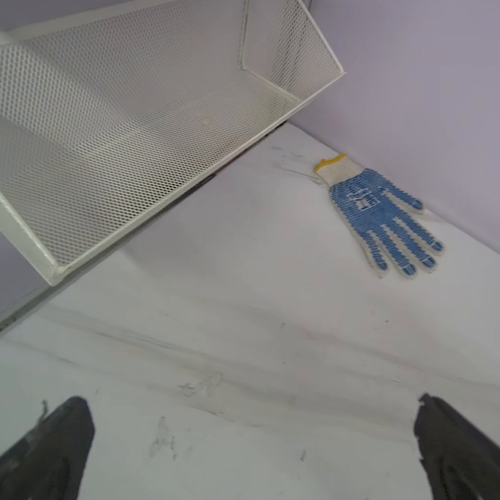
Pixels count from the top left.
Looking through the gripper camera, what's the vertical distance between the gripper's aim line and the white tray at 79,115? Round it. 4 centimeters up.
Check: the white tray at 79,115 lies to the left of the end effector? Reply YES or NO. YES.
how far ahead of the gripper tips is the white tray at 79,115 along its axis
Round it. ~22 centimeters.
